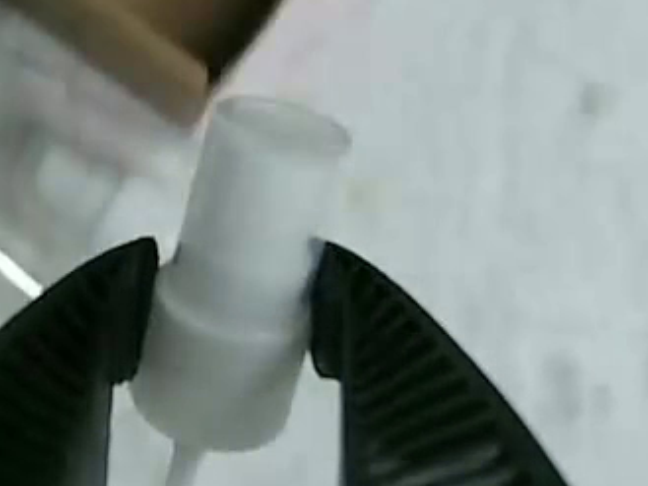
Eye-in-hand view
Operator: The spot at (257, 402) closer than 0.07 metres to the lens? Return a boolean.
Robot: False
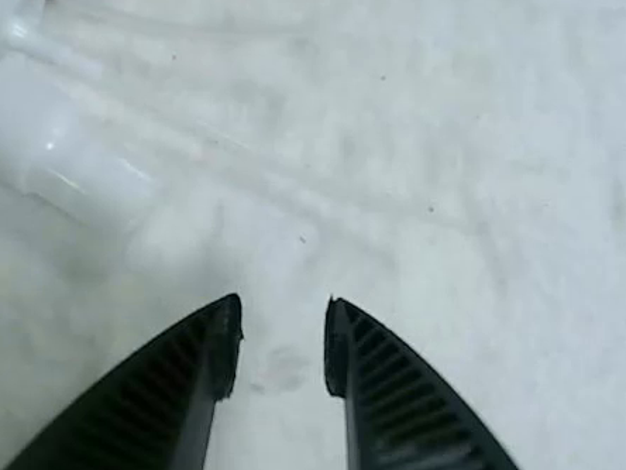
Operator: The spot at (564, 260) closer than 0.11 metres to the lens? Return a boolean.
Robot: False
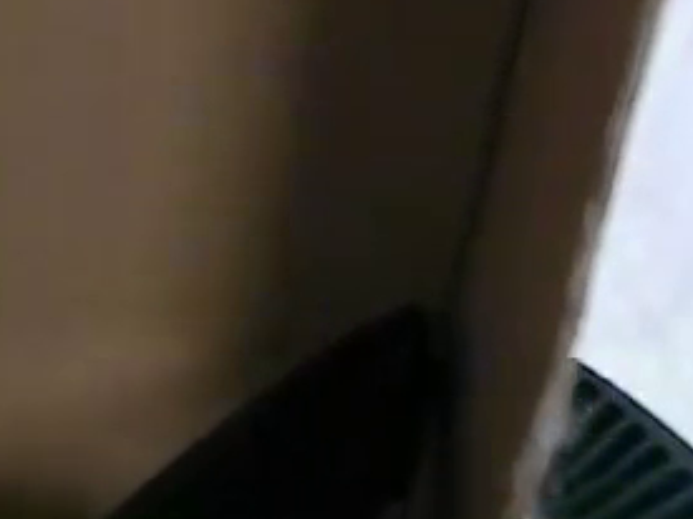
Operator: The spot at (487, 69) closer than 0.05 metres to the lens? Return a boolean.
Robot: False
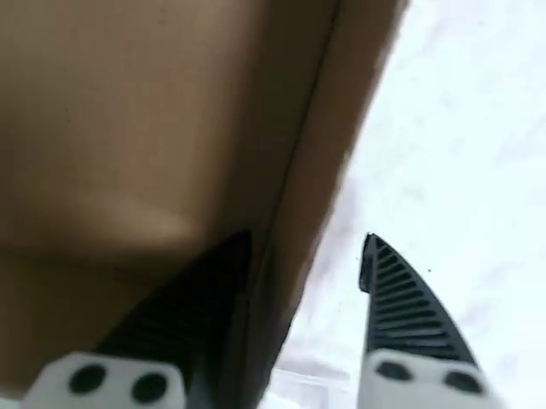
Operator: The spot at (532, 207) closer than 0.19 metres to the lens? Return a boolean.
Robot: True
